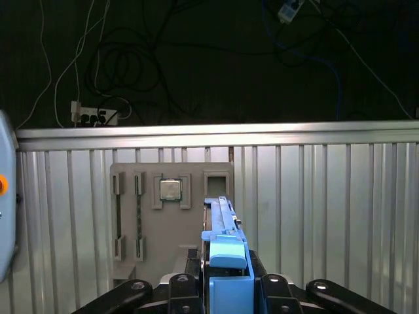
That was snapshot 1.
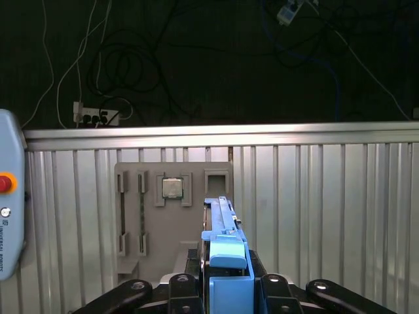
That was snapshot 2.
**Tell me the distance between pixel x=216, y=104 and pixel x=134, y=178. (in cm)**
91.4 cm.

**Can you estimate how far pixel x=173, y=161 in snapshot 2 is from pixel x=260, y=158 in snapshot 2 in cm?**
15.6 cm.

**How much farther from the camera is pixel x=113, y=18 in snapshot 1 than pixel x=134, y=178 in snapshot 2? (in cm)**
80.8 cm.

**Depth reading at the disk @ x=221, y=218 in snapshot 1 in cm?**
17.5 cm.

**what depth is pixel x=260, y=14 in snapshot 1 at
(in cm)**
124.1 cm.

